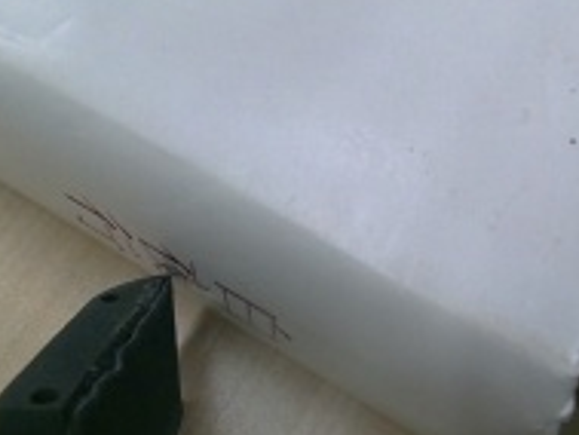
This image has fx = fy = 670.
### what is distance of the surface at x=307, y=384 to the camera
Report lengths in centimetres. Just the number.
10.3

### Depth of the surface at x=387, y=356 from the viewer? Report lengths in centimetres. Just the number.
8.0

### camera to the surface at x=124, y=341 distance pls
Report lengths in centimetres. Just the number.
7.6

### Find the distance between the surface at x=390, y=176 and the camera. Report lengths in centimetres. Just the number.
7.2

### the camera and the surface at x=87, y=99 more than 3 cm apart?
Yes.

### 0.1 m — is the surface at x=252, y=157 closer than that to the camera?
Yes.

